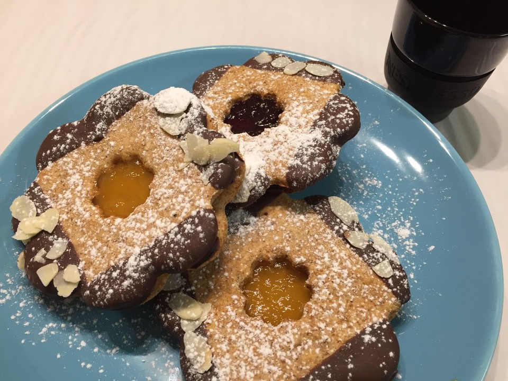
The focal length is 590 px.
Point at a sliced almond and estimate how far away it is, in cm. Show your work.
Position in the image: (198, 351)
Endpoints: (189, 332), (206, 371)
Size in the image = sqrt((206 - 189)^2 + (371 - 332)^2) = 43 px
Actual size: about 1.4 cm
Depth = focal length * actual size / size in the image = 590 * 1.4 / 43 = 19.2 cm
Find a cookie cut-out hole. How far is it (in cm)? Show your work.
Position in the image: (277, 291)
Endpoints: (245, 306), (308, 278)
Size in the image = sqrt((308 - 245)^2 + (306 - 278)^2) = 69 px
Actual size: about 2.4 cm
Depth = focal length * actual size / size in the image = 590 * 2.4 / 69 = 20.5 cm
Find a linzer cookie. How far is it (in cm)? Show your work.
Position in the image: (127, 198)
Endpoints: (33, 284), (205, 125)
Size in the image = sqrt((205 - 33)^2 + (284 - 125)^2) = 234 px
Actual size: about 8.1 cm
Depth = focal length * actual size / size in the image = 590 * 8.1 / 234 = 20.4 cm
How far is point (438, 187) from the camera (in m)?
0.235
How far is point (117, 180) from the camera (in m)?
0.215
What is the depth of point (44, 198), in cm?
21.3
